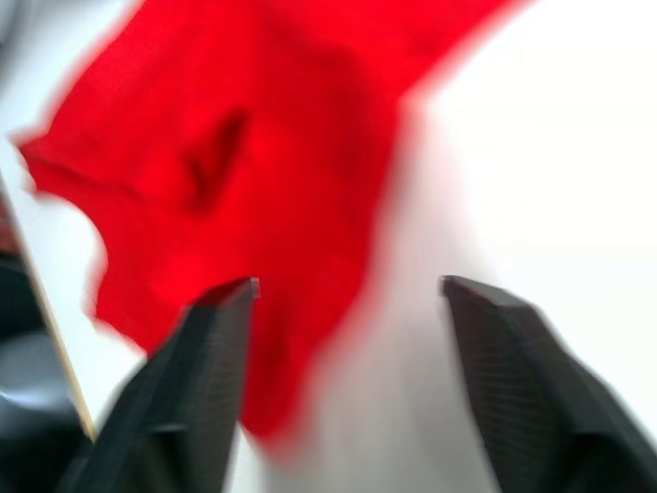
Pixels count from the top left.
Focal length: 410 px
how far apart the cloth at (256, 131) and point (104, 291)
Around 3.9 inches

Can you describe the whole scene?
A wrinkled red cloth lies across a white surface, seen close up and somewhat blurred. Two dark gripper fingers reach in from the bottom, with the left one overlapping the cloth. Dark objects are partly visible past the surface's edge at the lower left.

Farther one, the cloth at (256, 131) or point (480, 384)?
The cloth at (256, 131)

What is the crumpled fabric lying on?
It is lying on a white surface.

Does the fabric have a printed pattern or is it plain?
It looks plain, with no printed pattern visible, only folds and creases.

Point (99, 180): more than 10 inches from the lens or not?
No

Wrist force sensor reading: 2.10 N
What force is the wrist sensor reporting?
The wrist sensor is reporting 2.10 N.

